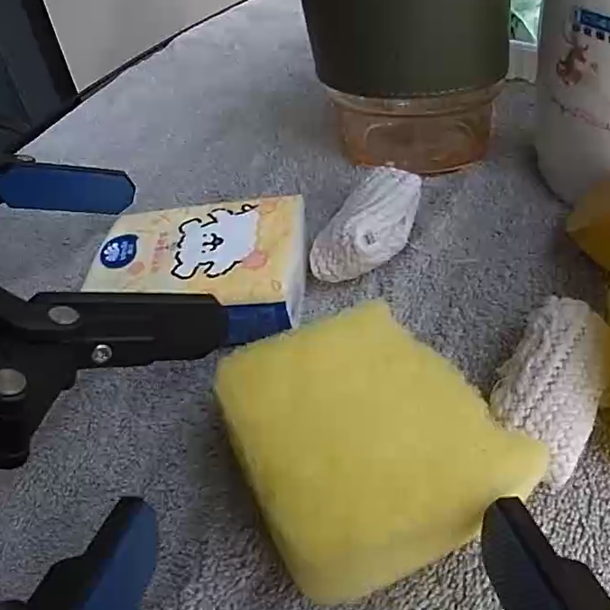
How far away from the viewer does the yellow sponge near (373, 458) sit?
4.7 in
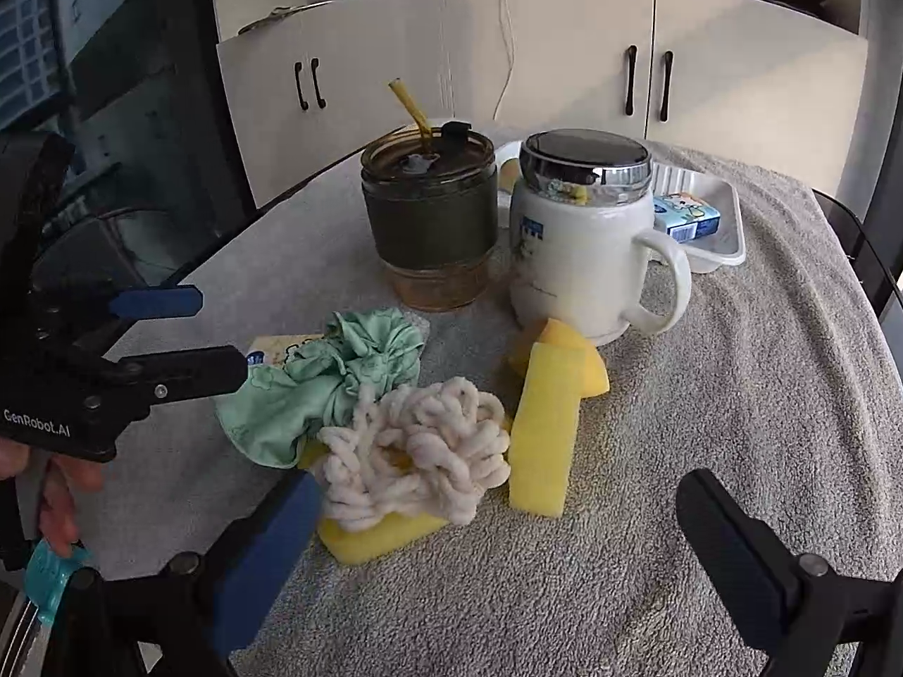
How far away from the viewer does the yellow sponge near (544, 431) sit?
6.5 in
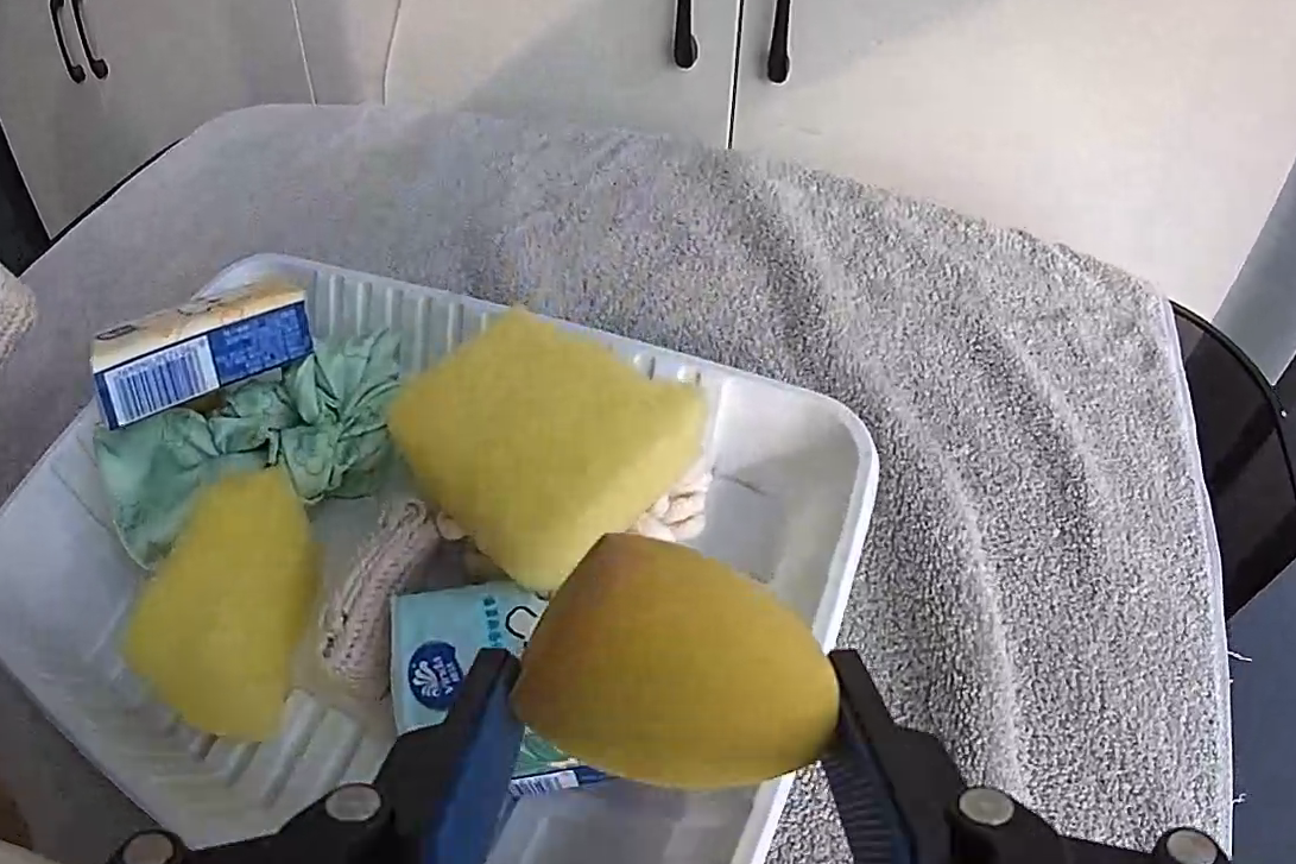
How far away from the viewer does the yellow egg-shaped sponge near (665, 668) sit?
3.8 in
